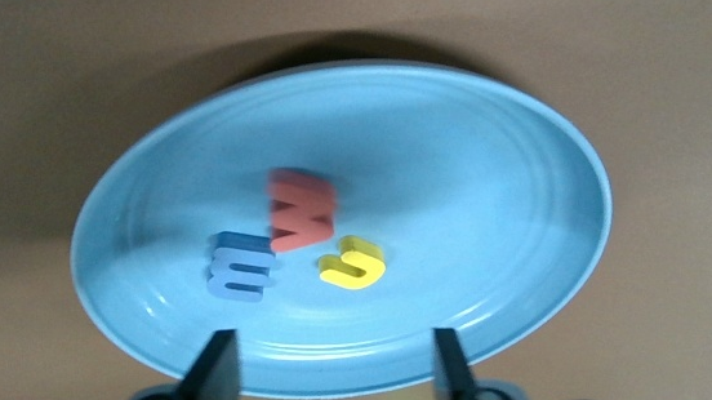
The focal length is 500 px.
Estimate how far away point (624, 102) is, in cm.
17.9
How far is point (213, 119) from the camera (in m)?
0.151
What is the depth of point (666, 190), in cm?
21.7
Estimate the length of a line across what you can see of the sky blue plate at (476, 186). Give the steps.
Physical size ~ 18.1 cm
Edge pixels: (72, 256), (610, 204)
Size in the image = sqrt((610 - 72)**2 + (256 - 204)**2) = 541 px
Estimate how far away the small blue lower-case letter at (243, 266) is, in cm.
20.2
